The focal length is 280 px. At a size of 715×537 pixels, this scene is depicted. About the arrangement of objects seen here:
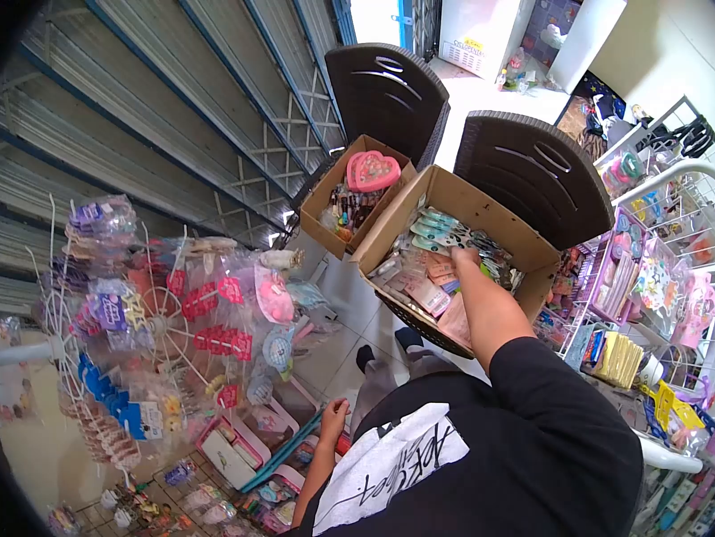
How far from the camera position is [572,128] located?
1.254m

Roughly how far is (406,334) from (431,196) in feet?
2.592

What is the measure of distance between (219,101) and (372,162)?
566 mm

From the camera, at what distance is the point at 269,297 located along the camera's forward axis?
19.07 inches

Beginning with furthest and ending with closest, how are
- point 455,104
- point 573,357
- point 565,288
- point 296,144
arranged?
point 455,104 > point 296,144 > point 565,288 > point 573,357

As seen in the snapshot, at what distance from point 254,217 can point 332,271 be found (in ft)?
1.585

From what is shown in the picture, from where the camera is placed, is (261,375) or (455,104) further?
(455,104)

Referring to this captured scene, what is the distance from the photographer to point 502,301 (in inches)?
14.70

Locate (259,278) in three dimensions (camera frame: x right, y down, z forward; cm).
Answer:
(-18.9, 2.0, 50.7)

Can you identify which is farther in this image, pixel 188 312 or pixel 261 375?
pixel 261 375

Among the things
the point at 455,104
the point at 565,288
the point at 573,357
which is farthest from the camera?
the point at 455,104

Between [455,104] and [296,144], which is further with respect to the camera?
[455,104]

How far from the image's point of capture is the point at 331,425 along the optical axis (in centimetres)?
57.1

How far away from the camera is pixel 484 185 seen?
0.593 m

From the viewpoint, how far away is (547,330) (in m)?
0.776

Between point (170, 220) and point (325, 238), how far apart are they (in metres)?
0.535

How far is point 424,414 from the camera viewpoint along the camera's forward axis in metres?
0.353

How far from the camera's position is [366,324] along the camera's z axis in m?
1.387

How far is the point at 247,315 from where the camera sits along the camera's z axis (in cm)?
43.7

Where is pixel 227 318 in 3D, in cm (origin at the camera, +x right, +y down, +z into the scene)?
(-23.1, 8.8, 44.2)

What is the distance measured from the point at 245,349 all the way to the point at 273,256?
0.341 m

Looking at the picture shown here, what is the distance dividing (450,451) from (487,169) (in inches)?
23.33

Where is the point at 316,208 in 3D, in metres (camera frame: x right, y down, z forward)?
(-0.134, -0.194, 0.874)
